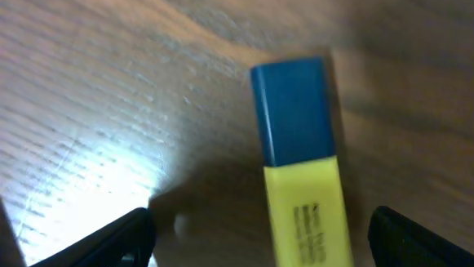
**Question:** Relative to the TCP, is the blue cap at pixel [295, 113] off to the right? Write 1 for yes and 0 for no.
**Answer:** 1

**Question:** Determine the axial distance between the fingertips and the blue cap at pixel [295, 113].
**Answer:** About 0.009 meters along the axis.

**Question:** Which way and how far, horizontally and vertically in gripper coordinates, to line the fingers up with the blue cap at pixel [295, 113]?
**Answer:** The gripper should go 0.012 meters right and 0.040 meters up.

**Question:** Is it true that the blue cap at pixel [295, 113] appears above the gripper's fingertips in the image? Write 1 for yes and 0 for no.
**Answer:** 1.

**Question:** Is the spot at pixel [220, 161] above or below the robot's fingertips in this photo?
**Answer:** The spot at pixel [220, 161] appears above the robot's fingertips in the photo.

